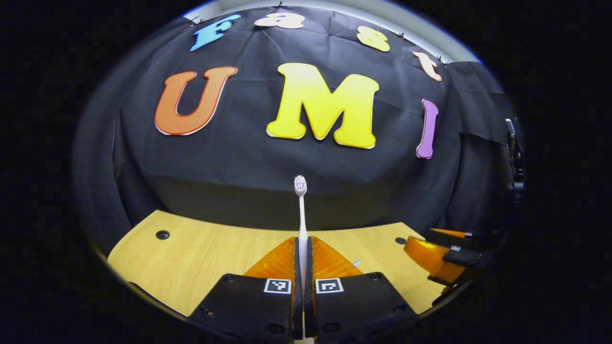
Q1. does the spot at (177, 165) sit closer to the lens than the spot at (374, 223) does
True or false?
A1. True

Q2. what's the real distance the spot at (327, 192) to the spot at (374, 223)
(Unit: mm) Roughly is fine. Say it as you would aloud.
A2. Three hundred seventeen millimetres

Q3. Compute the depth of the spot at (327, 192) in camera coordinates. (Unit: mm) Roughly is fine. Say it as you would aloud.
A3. Five hundred seventeen millimetres

